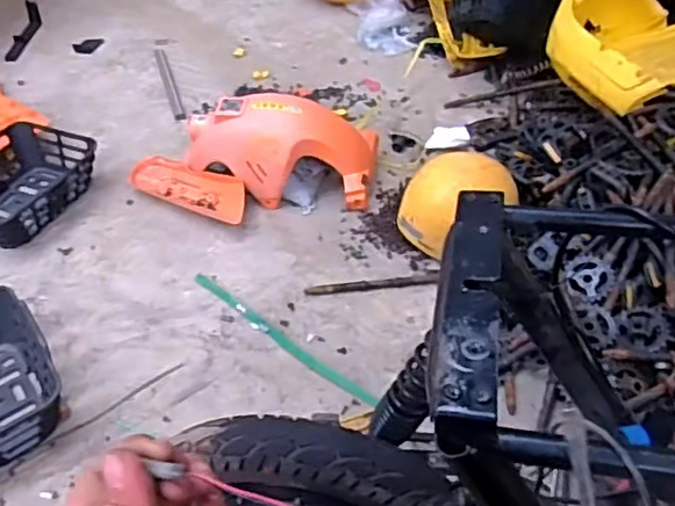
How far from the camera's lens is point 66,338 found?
1289 mm

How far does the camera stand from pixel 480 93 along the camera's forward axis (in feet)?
6.286

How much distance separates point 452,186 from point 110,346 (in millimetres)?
744

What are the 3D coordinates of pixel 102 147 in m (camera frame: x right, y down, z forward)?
(-0.670, -0.300, 1.882)

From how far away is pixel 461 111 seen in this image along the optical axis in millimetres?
1855

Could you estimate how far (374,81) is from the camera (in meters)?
2.000

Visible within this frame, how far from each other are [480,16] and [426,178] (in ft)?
1.988

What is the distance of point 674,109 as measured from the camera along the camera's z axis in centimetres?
149.9

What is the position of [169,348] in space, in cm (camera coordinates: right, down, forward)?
(-32.3, 18.4, 126.7)

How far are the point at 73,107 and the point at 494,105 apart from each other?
125.1 cm

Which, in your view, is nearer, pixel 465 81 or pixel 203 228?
pixel 203 228

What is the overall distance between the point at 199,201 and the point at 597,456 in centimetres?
131.7

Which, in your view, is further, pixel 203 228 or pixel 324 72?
pixel 324 72

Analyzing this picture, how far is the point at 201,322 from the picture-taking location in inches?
51.46

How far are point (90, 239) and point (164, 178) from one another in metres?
0.244

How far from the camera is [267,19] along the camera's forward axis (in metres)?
2.381

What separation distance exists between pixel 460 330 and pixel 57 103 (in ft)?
6.319

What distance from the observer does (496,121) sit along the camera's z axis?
5.845 feet

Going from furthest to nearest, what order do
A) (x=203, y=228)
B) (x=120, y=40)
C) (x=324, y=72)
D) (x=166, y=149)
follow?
(x=120, y=40)
(x=324, y=72)
(x=166, y=149)
(x=203, y=228)

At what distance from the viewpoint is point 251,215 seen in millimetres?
1514

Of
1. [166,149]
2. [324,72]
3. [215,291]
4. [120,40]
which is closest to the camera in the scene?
[215,291]

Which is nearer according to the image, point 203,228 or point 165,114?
point 203,228

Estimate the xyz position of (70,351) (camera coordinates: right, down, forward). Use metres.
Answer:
(-0.515, 0.189, 1.269)
